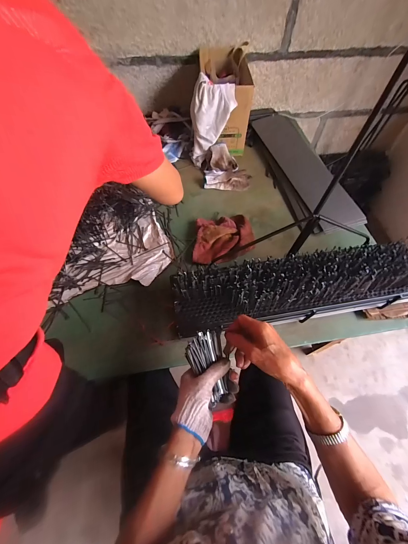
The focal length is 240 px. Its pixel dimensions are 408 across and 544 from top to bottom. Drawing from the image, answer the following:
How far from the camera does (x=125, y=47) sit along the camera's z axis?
0.85 m

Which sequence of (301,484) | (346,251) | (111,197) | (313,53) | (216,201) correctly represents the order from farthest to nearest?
1. (313,53)
2. (216,201)
3. (111,197)
4. (346,251)
5. (301,484)

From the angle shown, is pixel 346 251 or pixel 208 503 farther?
pixel 346 251

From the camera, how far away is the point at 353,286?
0.52 metres

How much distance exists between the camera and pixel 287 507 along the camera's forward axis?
32.2 centimetres

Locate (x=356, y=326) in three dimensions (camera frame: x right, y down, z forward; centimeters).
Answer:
(39.3, 13.9, 60.7)

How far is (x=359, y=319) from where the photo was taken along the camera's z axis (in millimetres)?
607

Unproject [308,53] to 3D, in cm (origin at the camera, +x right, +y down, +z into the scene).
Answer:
(42.2, -88.0, 95.1)

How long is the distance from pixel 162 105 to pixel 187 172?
1.281 ft

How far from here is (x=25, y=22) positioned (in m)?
0.21

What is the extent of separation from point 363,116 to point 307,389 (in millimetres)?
1428

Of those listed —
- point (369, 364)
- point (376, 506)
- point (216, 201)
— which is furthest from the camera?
point (369, 364)

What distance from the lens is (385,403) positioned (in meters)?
1.05

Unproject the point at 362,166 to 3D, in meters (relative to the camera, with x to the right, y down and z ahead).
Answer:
(0.858, -0.569, 1.276)

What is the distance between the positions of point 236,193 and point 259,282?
43.5 centimetres

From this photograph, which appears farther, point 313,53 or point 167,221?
point 313,53

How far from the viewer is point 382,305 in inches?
23.86

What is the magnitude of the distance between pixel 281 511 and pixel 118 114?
58.0cm

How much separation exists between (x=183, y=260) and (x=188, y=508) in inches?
20.21

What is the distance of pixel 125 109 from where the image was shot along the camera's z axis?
1.134 feet

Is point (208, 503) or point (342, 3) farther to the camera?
point (342, 3)

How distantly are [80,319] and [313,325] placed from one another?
1.905ft

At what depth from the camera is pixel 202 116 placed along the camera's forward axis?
2.553 feet
